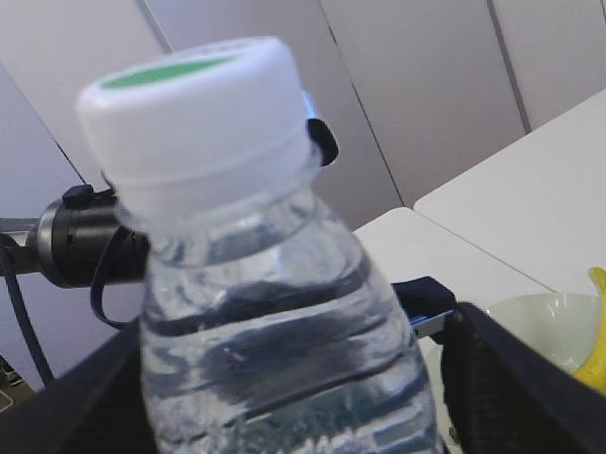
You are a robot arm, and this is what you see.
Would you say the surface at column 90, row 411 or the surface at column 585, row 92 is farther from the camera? surface at column 585, row 92
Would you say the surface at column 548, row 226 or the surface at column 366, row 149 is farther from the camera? surface at column 366, row 149
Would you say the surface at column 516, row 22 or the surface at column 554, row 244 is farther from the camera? surface at column 516, row 22
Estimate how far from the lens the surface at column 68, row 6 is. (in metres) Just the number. 1.063
